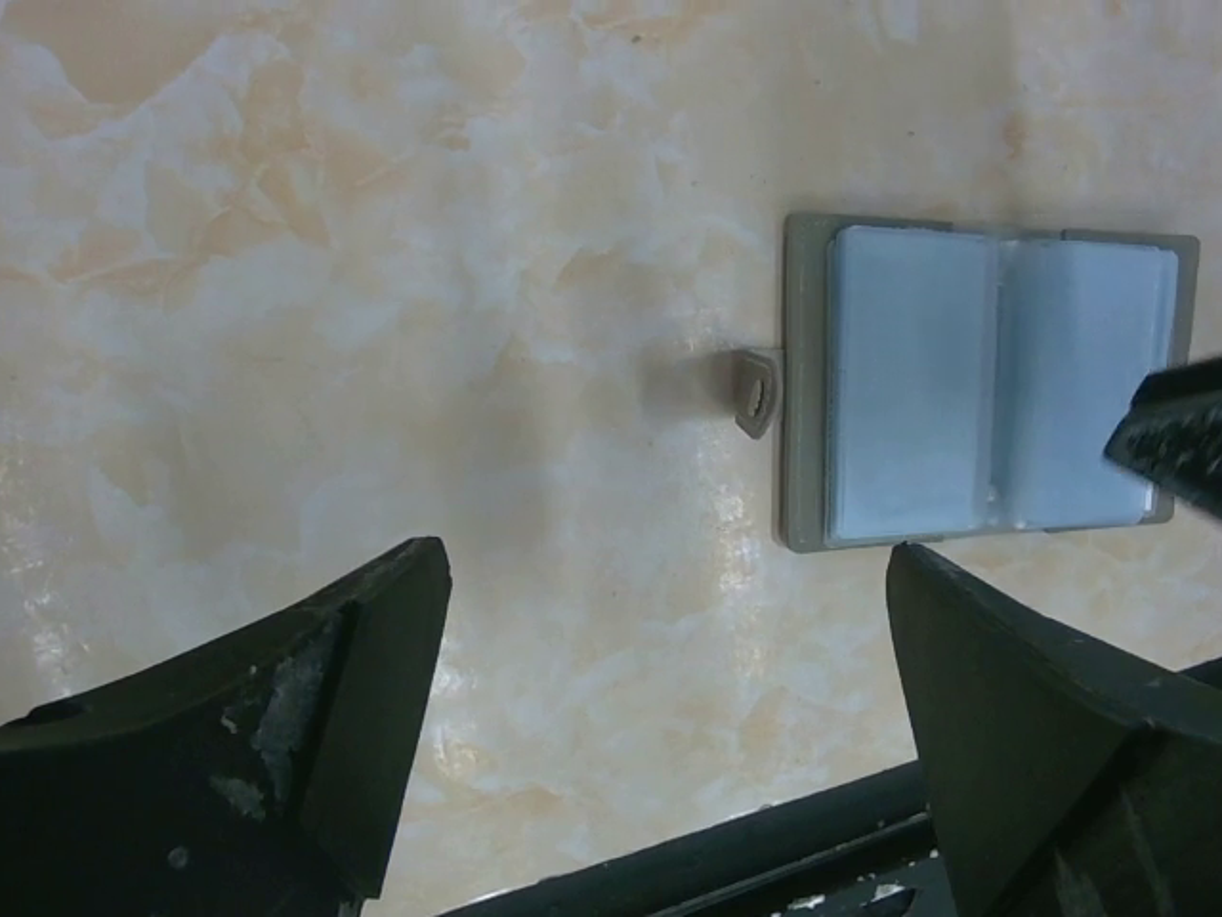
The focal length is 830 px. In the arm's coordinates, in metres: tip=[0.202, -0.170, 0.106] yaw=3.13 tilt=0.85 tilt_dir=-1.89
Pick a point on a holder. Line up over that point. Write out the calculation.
Holder: at (808, 421)
Going straight down, the gripper lands at: (553, 505)
Offset right in the image ≈ 0.080 m
Offset up in the image ≈ 0.023 m
Image right, in the arm's axes = (cos(yaw), sin(yaw)) = (cos(3.13), sin(3.13)) = (-1.000, 0.012)
Image up, in the arm's axes = (-sin(yaw), cos(yaw)) = (-0.012, -1.000)
Move = offset right × image right + offset up × image up = 0.080 × (-1.000, 0.012) + 0.023 × (-0.012, -1.000) = (-0.080, -0.022) m
Goal = tip + move = (0.202, -0.170) + (-0.080, -0.022) = (0.122, -0.192) m
Length of the move = √((-0.080)² + (-0.022)²) = 0.083 m
Lined up before the move (within 0.02 m)? 0.083 ≥ 0.02, so no
